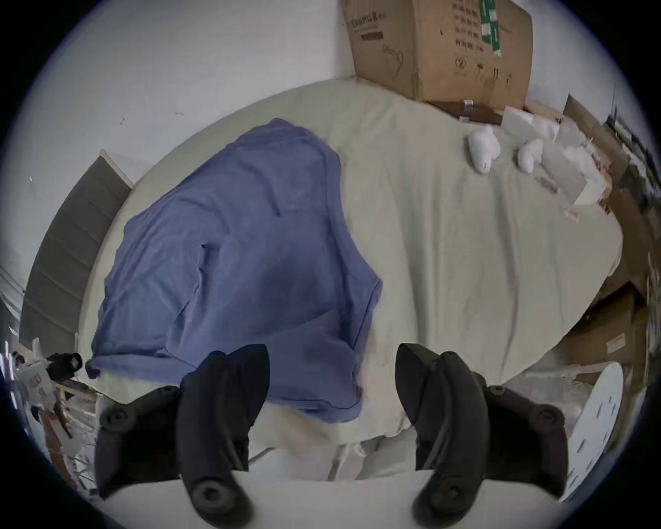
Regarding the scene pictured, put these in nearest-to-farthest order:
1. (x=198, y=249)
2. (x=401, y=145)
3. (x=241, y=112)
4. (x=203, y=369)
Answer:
1. (x=203, y=369)
2. (x=198, y=249)
3. (x=401, y=145)
4. (x=241, y=112)

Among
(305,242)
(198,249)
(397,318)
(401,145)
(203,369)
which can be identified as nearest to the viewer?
(203,369)

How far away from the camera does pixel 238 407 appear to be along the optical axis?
6.3 centimetres

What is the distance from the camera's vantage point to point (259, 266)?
0.20 meters

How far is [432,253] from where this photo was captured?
17.6 cm

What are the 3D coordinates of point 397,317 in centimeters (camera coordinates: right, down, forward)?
(5.8, 4.5, 15.8)

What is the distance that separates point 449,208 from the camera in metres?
0.20

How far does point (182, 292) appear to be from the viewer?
0.22 metres

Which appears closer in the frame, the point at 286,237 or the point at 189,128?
the point at 286,237

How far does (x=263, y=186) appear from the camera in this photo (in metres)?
0.28

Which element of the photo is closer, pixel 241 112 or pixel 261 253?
pixel 261 253

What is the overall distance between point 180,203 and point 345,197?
0.37m

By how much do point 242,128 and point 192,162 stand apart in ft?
0.63

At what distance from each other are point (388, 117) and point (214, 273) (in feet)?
1.45

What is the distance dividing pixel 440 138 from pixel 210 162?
520 millimetres

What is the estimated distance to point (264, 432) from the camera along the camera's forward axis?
0.446ft

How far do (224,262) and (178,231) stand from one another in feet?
0.59

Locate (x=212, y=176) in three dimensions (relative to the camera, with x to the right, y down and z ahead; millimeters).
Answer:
(-257, -194, 351)

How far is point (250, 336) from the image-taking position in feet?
0.59

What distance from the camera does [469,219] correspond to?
0.614 ft

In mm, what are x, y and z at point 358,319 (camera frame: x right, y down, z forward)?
(23, 46, 159)

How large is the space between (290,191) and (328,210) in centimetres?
7.2

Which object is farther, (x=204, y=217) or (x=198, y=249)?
(x=204, y=217)
